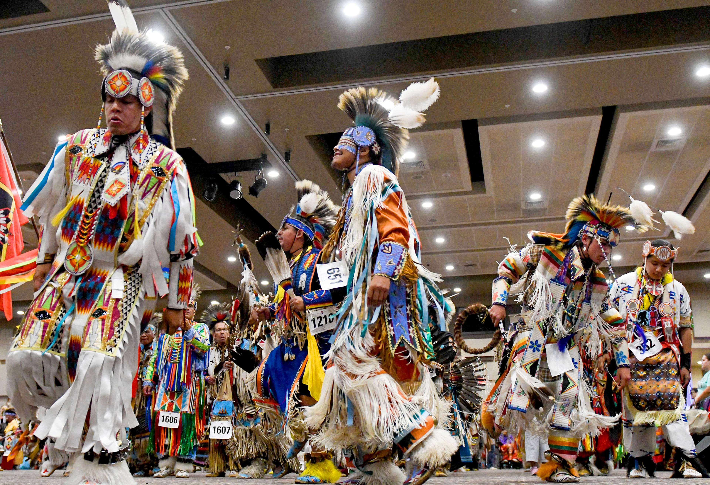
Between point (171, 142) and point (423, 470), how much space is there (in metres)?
1.70

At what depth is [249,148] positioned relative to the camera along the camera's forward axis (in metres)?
9.15

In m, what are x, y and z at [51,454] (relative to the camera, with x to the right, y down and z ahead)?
(-1.06, 0.74, 2.13)

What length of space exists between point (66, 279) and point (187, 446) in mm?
4000

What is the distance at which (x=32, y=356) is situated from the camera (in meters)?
1.99

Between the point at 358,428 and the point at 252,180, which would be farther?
the point at 252,180

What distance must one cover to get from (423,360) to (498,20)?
16.4ft

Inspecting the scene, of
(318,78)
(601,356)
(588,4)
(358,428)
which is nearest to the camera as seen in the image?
(358,428)

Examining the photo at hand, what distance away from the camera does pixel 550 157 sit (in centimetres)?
929

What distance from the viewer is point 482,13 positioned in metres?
6.30

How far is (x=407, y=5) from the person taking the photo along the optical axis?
20.1 ft

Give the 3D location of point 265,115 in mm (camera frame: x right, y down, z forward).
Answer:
(-1186, -1676, 8133)

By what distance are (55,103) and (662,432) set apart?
7.77 meters

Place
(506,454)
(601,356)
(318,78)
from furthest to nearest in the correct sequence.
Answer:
1. (506,454)
2. (318,78)
3. (601,356)

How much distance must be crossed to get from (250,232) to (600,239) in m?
9.96

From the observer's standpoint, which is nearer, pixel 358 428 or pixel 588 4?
pixel 358 428

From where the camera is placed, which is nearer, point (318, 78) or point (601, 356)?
point (601, 356)

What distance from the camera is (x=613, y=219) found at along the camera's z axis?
3.72 metres

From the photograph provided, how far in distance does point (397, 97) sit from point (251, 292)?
3.96 m

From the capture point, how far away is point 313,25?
255 inches

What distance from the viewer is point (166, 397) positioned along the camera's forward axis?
575 centimetres

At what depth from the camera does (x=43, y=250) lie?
232cm

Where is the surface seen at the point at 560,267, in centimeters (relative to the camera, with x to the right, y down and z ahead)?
(124, 15, 371)
